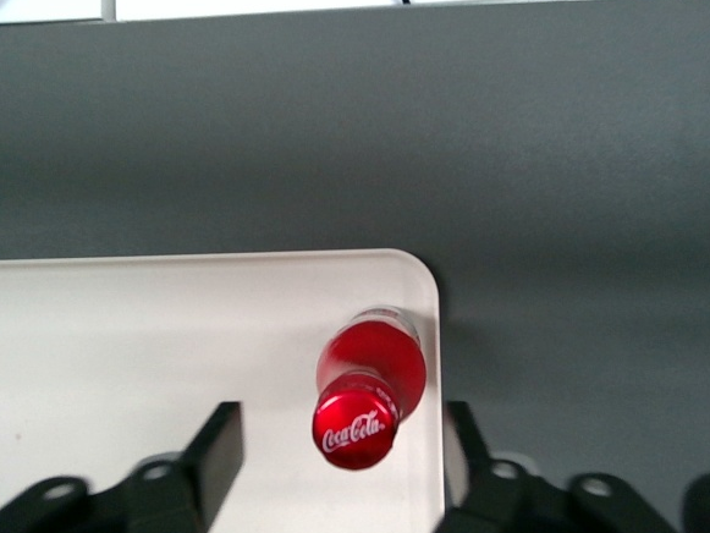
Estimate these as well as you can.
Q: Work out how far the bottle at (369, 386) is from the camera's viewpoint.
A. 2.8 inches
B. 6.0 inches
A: B
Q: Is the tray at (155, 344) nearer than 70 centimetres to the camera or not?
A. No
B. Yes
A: B
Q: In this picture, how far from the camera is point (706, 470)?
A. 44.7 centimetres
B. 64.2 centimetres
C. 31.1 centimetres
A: C
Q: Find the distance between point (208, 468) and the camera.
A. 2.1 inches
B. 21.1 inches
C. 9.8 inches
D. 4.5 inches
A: D
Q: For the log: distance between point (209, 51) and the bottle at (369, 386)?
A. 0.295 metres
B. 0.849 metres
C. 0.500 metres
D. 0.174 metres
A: A
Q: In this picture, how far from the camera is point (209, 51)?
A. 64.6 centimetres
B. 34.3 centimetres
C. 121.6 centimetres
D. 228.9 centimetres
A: B
